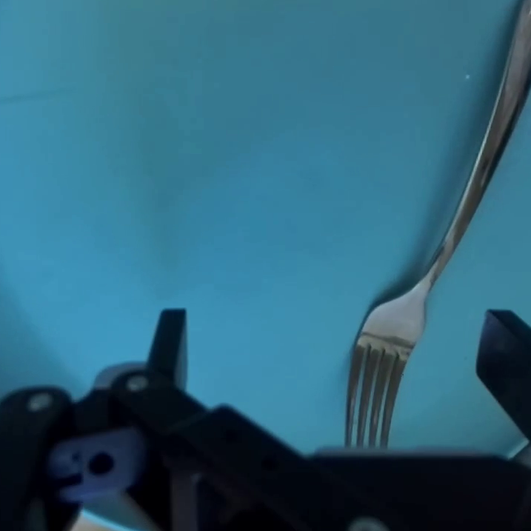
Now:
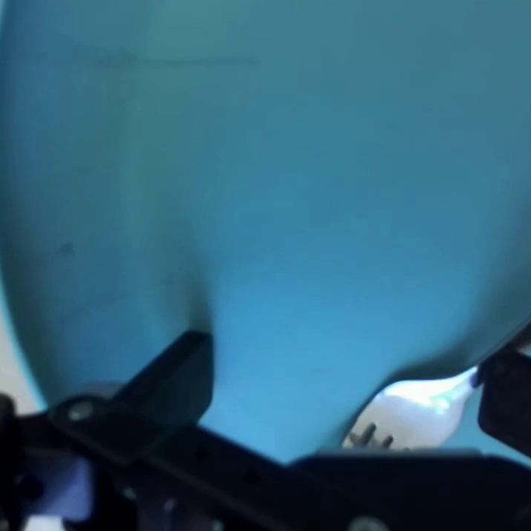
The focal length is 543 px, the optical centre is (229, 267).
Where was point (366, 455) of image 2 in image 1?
on the gripper
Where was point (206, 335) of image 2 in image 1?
moved
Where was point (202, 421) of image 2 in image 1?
on the gripper
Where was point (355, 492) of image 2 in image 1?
on the gripper
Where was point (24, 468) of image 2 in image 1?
on the gripper
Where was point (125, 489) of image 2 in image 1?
on the gripper
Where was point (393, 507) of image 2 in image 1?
on the gripper
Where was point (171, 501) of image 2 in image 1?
on the gripper
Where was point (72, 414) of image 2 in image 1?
on the gripper
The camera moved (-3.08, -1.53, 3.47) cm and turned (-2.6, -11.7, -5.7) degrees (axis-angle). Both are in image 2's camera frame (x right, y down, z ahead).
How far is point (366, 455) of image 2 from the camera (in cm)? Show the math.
Match in image 1: it moves with the camera, so can't triangulate
Depth by eye ≈ 9.7 cm
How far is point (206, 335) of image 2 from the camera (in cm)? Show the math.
Match in image 1: it moved, so can't triangulate
Depth by eye ≈ 14.3 cm
